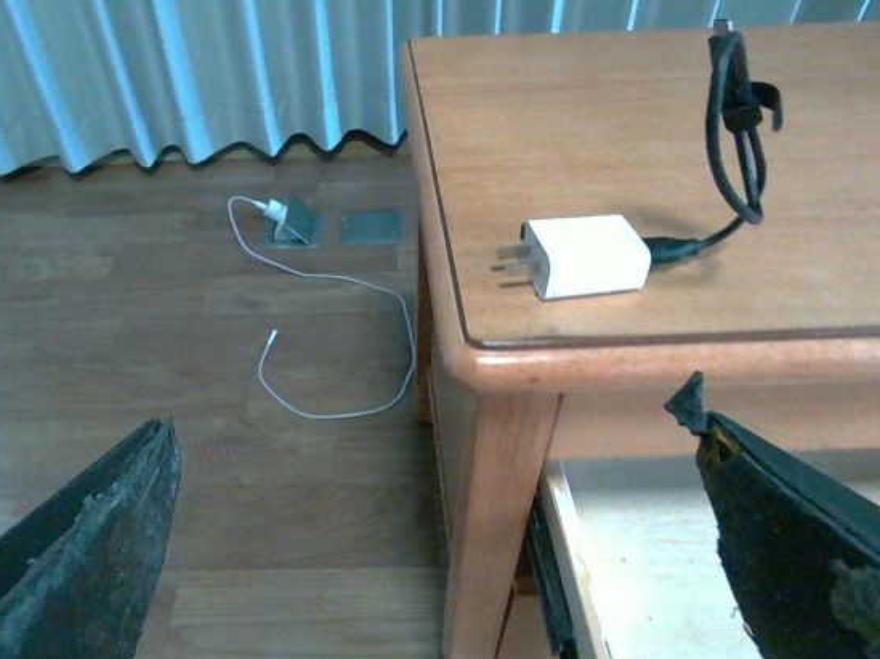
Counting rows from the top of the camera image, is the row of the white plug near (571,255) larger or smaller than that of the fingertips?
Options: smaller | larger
smaller
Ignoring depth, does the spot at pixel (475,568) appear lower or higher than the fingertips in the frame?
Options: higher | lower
lower
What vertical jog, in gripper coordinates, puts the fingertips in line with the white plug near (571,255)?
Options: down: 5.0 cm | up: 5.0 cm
down: 5.0 cm
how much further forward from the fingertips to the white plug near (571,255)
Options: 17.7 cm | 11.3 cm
17.7 cm
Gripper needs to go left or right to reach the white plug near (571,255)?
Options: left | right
right
